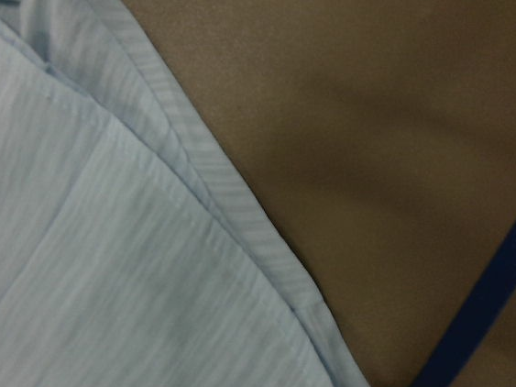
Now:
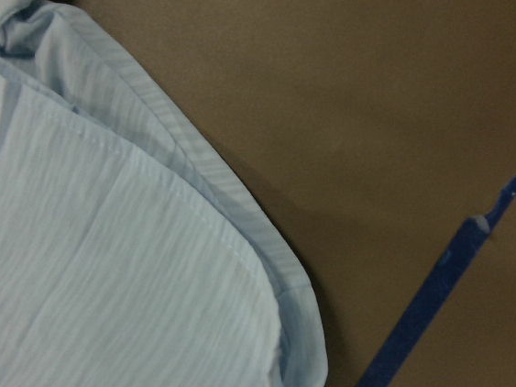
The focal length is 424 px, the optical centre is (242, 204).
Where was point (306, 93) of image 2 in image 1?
out of view
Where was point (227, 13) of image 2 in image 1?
out of view
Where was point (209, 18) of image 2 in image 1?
out of view
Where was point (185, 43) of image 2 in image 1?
out of view
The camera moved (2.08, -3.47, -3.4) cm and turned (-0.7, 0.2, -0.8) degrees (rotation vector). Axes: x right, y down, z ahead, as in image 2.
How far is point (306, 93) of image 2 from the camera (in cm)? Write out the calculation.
Match in image 1: out of view, so can't triangulate
Depth by eye ≈ 16.5 cm
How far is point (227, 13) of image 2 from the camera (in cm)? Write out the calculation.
Match in image 1: out of view, so can't triangulate
Depth by eye ≈ 16.8 cm
